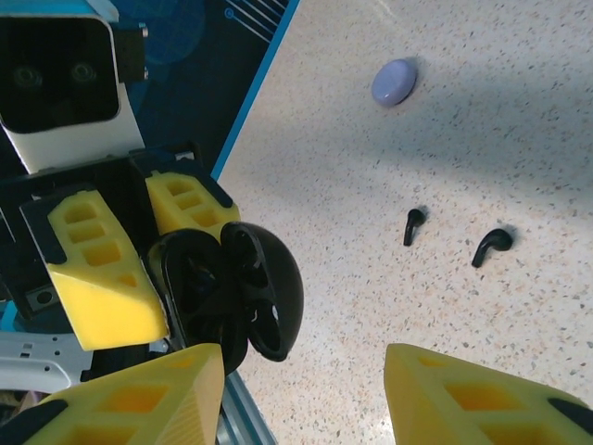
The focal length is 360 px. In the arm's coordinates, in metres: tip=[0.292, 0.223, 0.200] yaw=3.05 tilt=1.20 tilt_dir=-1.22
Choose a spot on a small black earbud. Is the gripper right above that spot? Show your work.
Small black earbud: pixel (498, 240)
Spot straight below the gripper: (558, 402)
Gap right in the image: about 0.001 m
Gap up in the image: about 0.099 m
Image right, in the arm's axes = (cos(yaw), sin(yaw)) = (cos(3.05), sin(3.05)) = (-0.996, 0.091)
Image up, in the arm's axes = (-sin(yaw), cos(yaw)) = (-0.091, -0.996)
Move = gap right * image right + gap up * image up = 0.001 * (-0.996, 0.091) + 0.099 * (-0.091, -0.996) = (-0.010, -0.099) m
Target = tip + move = (0.292, 0.223) + (-0.010, -0.099) = (0.282, 0.124) m
Length of the move = sqrt((-0.010)^2 + (-0.099)^2) = 0.100 m
Lined up (within 0.02 m)? 0.100 >= 0.02, so no
